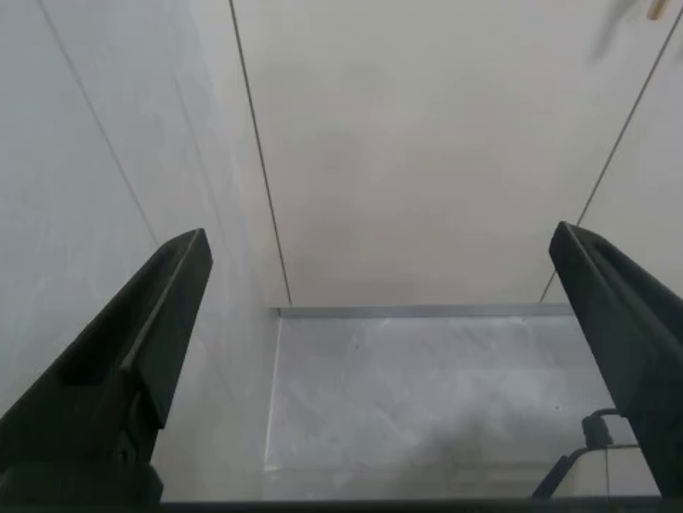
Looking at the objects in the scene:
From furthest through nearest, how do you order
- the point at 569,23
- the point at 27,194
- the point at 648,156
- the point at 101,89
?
the point at 648,156 → the point at 569,23 → the point at 101,89 → the point at 27,194

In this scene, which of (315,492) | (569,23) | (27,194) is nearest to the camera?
(27,194)

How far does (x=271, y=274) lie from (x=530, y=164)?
363 mm

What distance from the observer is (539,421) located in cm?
70.2

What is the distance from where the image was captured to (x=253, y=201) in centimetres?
55.0

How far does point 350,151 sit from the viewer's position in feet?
1.627

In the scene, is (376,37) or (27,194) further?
(376,37)

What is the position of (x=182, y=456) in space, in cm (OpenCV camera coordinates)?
(-14.4, 18.1, 41.7)

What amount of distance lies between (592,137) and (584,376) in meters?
0.435

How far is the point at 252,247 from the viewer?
60.8cm

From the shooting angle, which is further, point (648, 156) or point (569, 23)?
point (648, 156)

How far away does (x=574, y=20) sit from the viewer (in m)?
0.394

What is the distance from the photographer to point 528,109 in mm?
461

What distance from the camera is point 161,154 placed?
36.4cm

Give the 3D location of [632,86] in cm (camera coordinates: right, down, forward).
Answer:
(28.3, -16.6, 44.3)

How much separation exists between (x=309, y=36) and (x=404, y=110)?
0.383ft

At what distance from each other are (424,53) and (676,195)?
1.247 ft

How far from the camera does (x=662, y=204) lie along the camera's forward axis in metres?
0.566

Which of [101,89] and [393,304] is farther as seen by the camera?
[393,304]

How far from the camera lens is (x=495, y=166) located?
51.5cm

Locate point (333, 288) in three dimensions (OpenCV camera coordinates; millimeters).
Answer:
(-11, 47, 685)

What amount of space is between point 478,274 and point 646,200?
22.7 centimetres

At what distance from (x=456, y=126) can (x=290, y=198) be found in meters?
0.202
